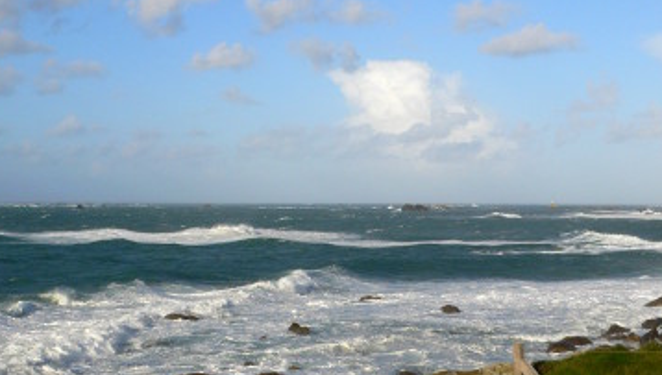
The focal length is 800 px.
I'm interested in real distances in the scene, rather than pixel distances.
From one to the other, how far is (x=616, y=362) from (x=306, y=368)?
13.4 metres

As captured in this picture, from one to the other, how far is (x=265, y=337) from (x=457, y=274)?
32961 mm

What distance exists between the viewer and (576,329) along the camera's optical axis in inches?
1552

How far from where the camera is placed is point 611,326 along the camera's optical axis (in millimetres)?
39996

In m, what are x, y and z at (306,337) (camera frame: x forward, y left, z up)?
(37.93, 1.15, -7.04)

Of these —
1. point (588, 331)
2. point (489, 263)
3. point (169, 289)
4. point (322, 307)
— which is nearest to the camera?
point (588, 331)

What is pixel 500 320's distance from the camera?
4251 centimetres

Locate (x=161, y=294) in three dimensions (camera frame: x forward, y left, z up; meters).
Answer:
(54.44, 11.24, -7.16)

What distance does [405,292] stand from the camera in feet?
184

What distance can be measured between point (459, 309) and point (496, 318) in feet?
11.7

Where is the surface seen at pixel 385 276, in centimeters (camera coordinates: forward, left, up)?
(6782, -465, -753)

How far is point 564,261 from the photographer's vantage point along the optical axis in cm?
7657

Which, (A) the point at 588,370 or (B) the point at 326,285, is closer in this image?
(A) the point at 588,370

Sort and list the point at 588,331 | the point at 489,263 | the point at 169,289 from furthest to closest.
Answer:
1. the point at 489,263
2. the point at 169,289
3. the point at 588,331

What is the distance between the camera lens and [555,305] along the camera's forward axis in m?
47.9

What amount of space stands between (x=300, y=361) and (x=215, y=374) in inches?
146

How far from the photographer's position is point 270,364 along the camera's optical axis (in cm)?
3200

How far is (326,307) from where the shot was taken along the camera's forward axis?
4855 centimetres

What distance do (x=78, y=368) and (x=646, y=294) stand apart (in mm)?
36761

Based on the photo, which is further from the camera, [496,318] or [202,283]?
[202,283]

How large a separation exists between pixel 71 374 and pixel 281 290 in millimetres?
26143

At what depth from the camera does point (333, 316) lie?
44.4 metres

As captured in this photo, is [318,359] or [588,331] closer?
[318,359]
